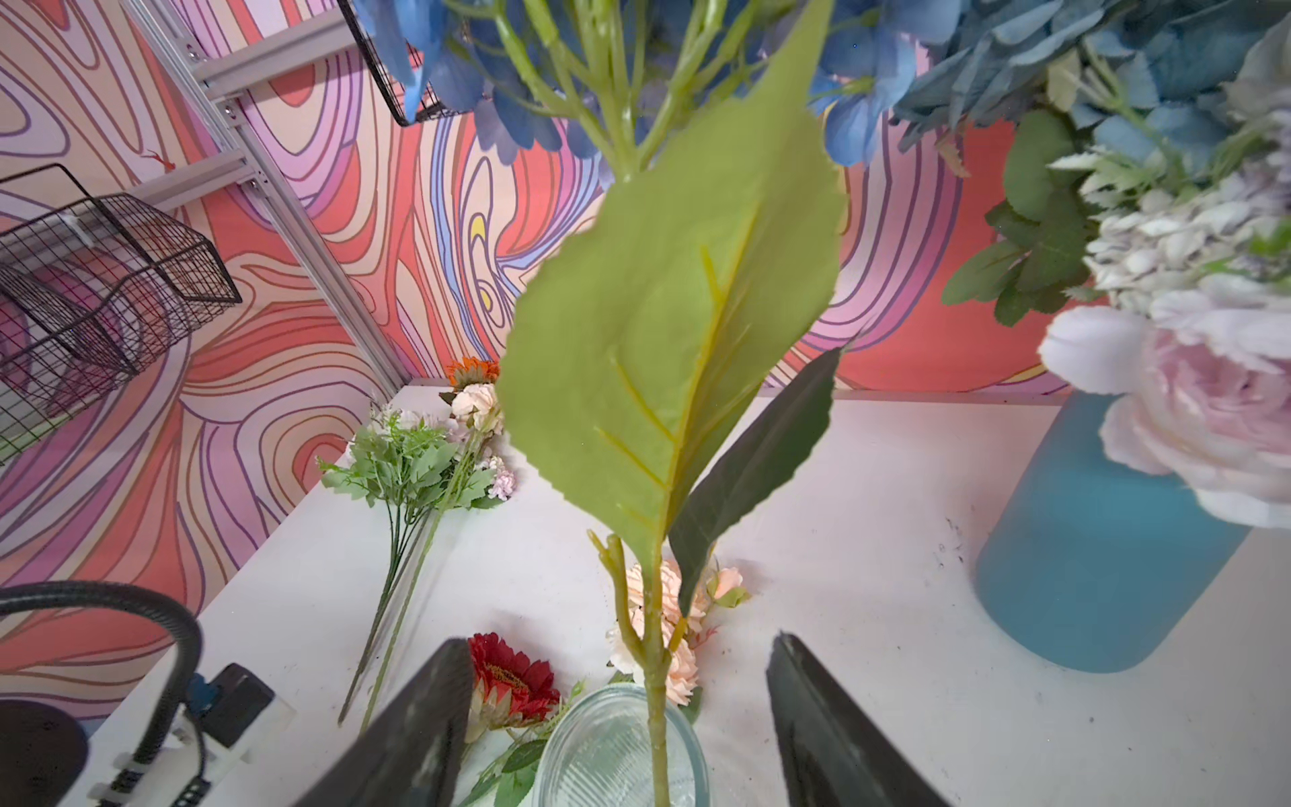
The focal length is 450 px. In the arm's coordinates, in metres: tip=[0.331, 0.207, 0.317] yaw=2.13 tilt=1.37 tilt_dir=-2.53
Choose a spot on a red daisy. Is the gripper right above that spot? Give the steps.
Red daisy: at (518, 696)
Where the gripper would land: below the picture
Offset right in the picture ~ -0.141 m
Offset up in the picture ~ 0.097 m
Picture right, in the arm's axes = (cos(yaw), sin(yaw)) = (cos(2.13), sin(2.13)) = (-0.531, 0.848)
Picture up, in the arm's axes = (-sin(yaw), cos(yaw)) = (-0.848, -0.531)
Move = offset right * picture right + offset up * picture up = -0.141 * (-0.531, 0.848) + 0.097 * (-0.848, -0.531) = (-0.007, -0.171) m
Goal = tip + move = (0.331, 0.207) + (-0.007, -0.171) = (0.324, 0.036) m
Distance to move = sqrt((-0.007)**2 + (-0.171)**2) = 0.171 m
Lined up (within 0.02 m)? 0.171 >= 0.02, so no
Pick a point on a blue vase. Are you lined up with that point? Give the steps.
Blue vase: at (1105, 553)
Where the gripper would land: below the picture
Offset right in the picture ~ 0.234 m
Offset up in the picture ~ 0.100 m
Picture right, in the arm's axes = (cos(yaw), sin(yaw)) = (cos(2.13), sin(2.13)) = (-0.531, 0.848)
Picture up, in the arm's axes = (-sin(yaw), cos(yaw)) = (-0.848, -0.531)
Move = offset right * picture right + offset up * picture up = 0.234 * (-0.531, 0.848) + 0.100 * (-0.848, -0.531) = (-0.209, 0.145) m
Goal = tip + move = (0.331, 0.207) + (-0.209, 0.145) = (0.122, 0.352) m
Distance to move = sqrt((-0.209)**2 + 0.145**2) = 0.254 m
Lined up (within 0.02 m)? 0.254 >= 0.02, so no
